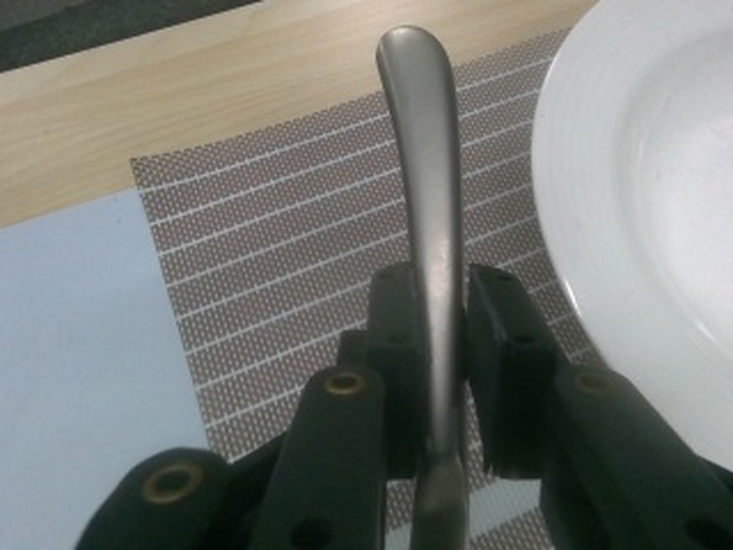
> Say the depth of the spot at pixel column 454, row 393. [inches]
4 in
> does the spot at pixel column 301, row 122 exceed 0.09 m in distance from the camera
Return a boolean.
True
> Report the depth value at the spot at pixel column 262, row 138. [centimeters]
20 cm
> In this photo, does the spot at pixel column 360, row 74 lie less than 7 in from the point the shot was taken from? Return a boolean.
False
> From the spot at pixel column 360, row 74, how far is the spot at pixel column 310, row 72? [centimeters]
2 cm
